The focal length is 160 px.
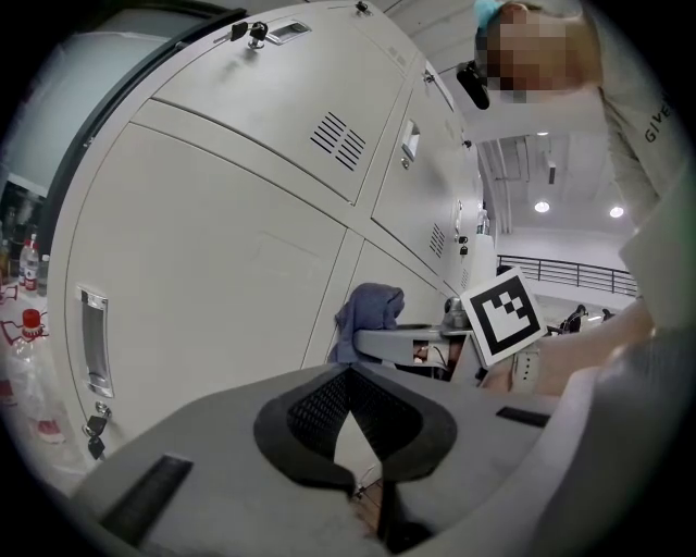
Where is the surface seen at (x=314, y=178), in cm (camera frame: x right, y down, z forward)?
(-3.7, -10.8, 16.0)

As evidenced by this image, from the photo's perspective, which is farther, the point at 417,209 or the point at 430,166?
the point at 430,166

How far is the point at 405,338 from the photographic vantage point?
150 mm

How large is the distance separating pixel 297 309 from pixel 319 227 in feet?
0.30

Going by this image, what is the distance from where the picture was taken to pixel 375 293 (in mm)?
186

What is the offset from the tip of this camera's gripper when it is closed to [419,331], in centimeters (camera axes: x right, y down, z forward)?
(6.1, -0.2, 4.0)

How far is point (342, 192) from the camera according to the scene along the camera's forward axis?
183 mm

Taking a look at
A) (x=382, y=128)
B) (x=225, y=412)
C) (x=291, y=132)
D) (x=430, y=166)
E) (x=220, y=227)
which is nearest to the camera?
(x=225, y=412)

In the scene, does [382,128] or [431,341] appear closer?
[431,341]

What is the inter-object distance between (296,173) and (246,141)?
58mm

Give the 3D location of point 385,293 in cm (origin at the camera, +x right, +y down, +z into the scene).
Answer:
(4.2, 1.7, 18.5)

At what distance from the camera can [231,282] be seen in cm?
12.5

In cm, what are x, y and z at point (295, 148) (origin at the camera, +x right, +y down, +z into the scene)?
(-5.6, -13.6, 14.0)

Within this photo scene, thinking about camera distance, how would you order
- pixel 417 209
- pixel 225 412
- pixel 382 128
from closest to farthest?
pixel 225 412 < pixel 382 128 < pixel 417 209

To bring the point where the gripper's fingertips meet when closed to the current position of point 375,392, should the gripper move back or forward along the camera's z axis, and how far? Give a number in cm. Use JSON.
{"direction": "back", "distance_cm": 3.1}

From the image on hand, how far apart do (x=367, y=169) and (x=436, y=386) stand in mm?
246

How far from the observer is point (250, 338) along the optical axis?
0.459 ft

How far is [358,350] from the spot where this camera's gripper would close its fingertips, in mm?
88

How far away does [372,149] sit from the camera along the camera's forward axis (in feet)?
0.66

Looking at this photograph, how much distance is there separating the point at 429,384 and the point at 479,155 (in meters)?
4.48

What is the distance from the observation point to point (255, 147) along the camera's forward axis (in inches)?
4.61

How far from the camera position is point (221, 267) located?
0.12 metres

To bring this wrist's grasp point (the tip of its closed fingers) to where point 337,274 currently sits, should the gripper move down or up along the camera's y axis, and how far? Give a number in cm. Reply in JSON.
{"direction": "up", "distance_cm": 5.8}

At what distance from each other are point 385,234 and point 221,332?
0.768 ft

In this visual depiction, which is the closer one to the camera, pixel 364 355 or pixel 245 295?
pixel 245 295

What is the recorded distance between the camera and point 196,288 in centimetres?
10.7

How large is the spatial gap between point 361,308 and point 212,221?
0.17 m
